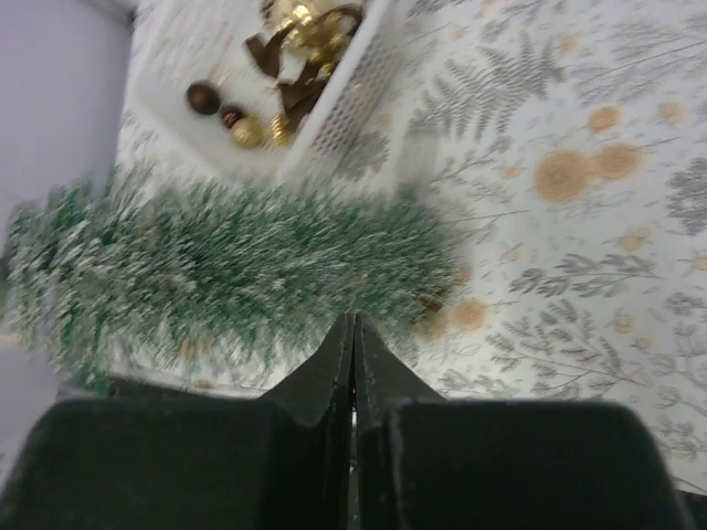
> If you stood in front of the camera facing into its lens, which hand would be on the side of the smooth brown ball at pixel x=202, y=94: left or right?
Right
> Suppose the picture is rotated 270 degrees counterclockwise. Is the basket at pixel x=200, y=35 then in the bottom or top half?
Top
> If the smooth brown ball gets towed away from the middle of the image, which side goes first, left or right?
Left
